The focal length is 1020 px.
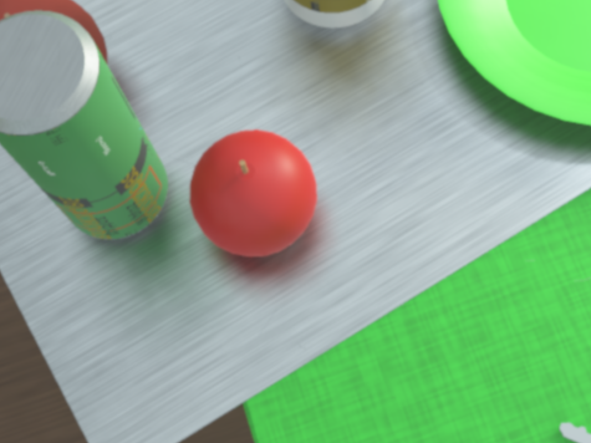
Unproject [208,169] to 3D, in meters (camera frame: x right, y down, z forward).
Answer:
(-0.039, -0.023, 0.463)

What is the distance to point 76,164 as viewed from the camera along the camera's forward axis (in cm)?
42.0

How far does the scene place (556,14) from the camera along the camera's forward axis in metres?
0.524

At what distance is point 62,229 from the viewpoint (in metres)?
0.514

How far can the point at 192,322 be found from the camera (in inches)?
19.39

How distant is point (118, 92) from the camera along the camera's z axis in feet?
1.393

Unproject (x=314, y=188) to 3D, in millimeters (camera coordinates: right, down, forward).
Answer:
(9, -15, 473)

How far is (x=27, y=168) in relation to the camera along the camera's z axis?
42.7 cm

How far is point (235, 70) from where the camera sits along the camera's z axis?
1.756ft

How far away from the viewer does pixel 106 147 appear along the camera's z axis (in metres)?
0.424

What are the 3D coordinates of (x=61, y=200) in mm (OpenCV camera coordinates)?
(-103, -9, 459)

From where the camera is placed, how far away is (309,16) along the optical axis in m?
0.534
